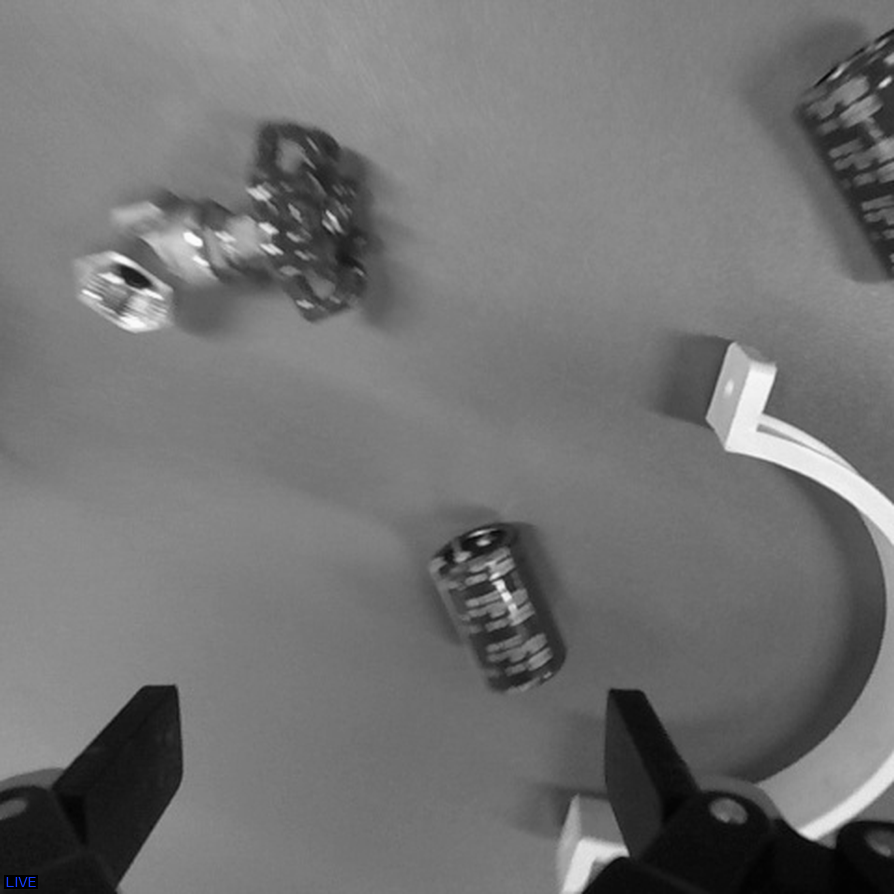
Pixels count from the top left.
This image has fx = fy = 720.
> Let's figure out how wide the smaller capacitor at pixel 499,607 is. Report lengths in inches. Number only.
1.2
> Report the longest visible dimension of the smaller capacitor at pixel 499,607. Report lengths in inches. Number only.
2.1
